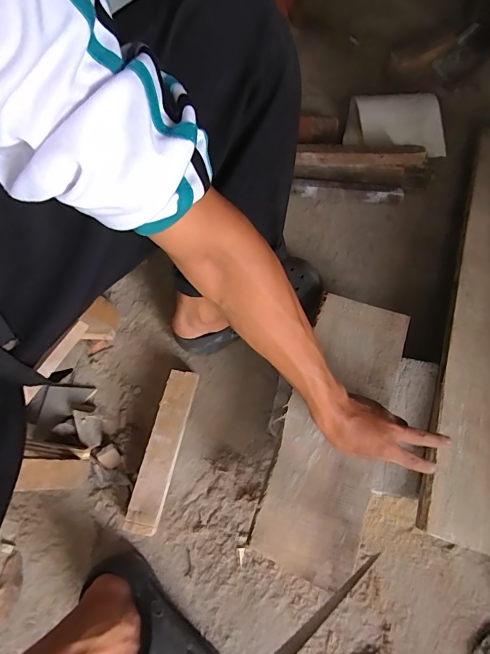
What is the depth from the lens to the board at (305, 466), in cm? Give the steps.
Edge pixels: (372, 305), (294, 574)
Physical span across the view ≈ 41.1 cm
Span in the image = √((372 - 294)² + (574 - 305)²) = 280 px
Focal length ≈ 380 px
Distance from the camera = focal length · physical span / span in the image = 380 · 41.1 / 280 = 55.8 cm
